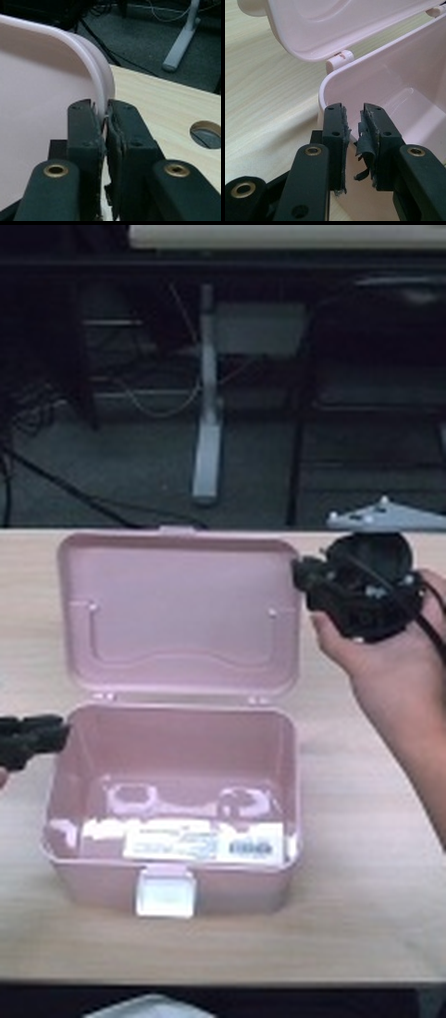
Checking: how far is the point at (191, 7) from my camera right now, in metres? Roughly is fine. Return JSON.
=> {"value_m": 1.6}
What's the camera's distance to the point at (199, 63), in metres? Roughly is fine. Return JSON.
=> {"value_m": 1.6}
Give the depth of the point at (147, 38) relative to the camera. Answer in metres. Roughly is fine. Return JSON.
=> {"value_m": 1.7}
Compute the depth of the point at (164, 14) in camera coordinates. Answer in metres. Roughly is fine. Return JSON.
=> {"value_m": 1.9}
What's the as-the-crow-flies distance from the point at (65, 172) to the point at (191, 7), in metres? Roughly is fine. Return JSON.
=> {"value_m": 1.7}
